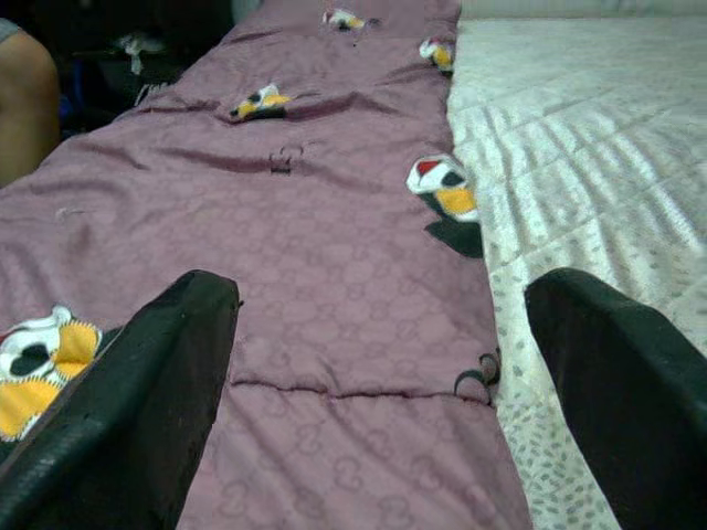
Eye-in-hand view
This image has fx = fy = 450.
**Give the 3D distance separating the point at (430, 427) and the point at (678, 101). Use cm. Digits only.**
63.9

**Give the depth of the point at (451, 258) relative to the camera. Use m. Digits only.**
0.321

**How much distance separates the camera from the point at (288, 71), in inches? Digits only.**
28.4

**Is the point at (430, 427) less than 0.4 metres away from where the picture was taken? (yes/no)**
yes

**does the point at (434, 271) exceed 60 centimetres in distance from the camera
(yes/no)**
no

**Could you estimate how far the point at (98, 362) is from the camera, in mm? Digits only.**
62

